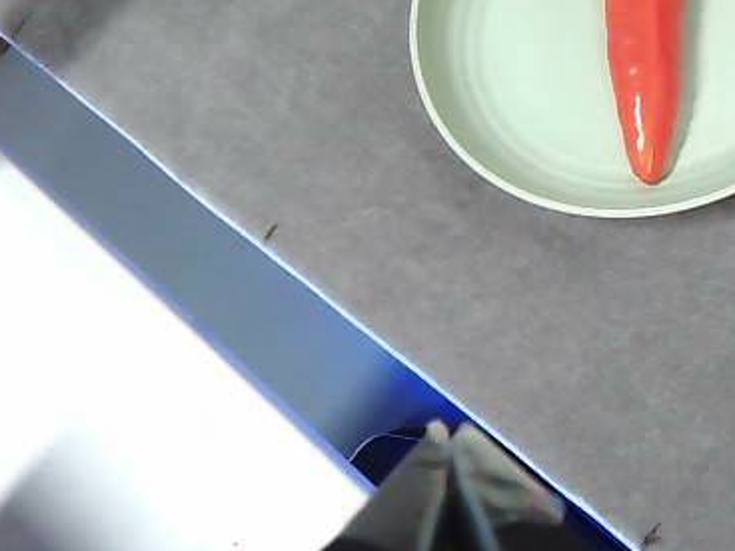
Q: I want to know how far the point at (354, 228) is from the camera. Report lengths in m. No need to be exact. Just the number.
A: 0.41
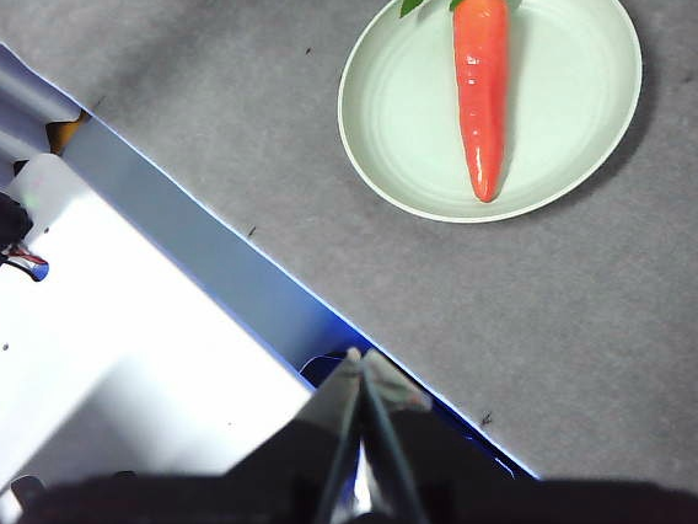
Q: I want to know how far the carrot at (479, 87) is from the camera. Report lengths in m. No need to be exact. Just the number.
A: 0.36
